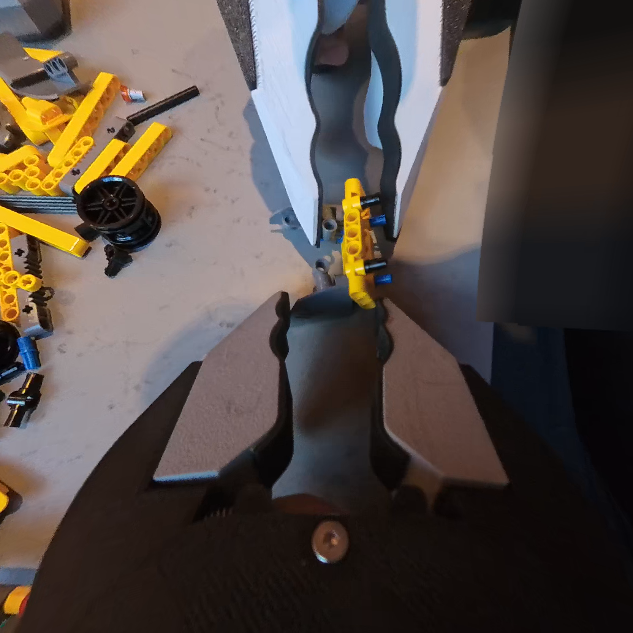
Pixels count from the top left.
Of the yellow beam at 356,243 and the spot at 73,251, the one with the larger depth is the spot at 73,251.
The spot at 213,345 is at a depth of 6.1 in.
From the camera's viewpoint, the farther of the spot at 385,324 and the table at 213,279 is the table at 213,279.
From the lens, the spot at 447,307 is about 6.3 in away.
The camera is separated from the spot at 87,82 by 7.6 in.
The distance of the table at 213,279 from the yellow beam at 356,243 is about 3.2 in.
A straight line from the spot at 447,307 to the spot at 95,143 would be 8.5 in long.
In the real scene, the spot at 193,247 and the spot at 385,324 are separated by 4.6 in, point to point.
